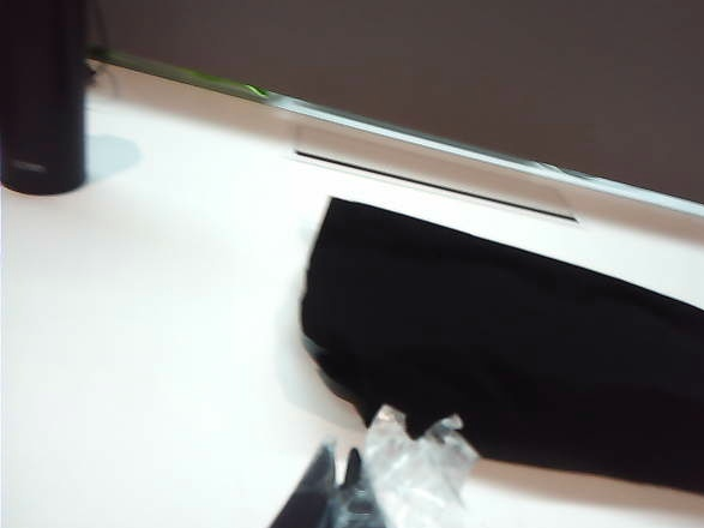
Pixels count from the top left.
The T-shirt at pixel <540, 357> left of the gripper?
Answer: no
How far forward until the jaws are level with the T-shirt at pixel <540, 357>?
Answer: Something like 26.8cm.
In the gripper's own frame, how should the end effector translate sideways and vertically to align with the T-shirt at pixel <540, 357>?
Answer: Move 12.1cm right and 19.9cm down.
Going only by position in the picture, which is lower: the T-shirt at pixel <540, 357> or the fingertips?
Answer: In the picture, the fingertips appear lower than the T-shirt at pixel <540, 357>.
